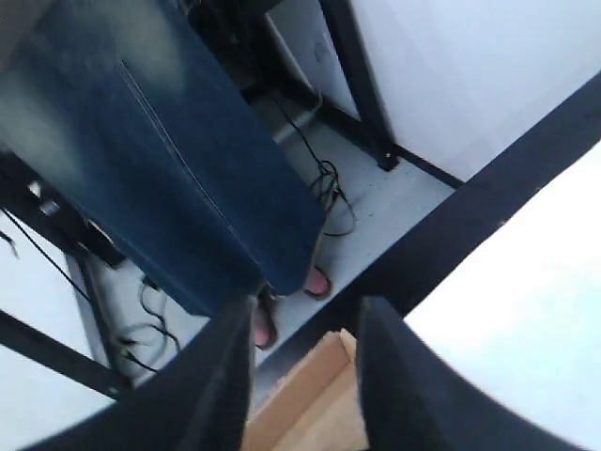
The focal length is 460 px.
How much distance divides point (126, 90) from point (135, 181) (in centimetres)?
16.1

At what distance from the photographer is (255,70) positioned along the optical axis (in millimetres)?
2027

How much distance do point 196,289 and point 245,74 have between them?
1.268 m

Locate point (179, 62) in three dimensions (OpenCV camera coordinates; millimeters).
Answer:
(-217, -256, 835)

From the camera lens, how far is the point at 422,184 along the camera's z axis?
1.380m

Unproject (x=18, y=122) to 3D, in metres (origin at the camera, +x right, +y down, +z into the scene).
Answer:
(-0.430, -0.125, 0.711)

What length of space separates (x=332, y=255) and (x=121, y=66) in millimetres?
801

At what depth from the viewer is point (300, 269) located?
1185 mm

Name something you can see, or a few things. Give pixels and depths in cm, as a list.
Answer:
- box (314,389): 36.7 cm

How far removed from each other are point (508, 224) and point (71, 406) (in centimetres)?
142.2

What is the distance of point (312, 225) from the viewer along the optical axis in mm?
1194

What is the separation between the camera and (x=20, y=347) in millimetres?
1126

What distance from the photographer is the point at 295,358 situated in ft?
1.322

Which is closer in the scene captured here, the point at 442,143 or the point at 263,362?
the point at 263,362

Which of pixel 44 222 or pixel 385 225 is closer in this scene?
pixel 385 225

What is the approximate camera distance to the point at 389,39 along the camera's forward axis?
1.125 metres

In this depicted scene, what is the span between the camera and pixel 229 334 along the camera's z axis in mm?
99

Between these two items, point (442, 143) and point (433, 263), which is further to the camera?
point (442, 143)
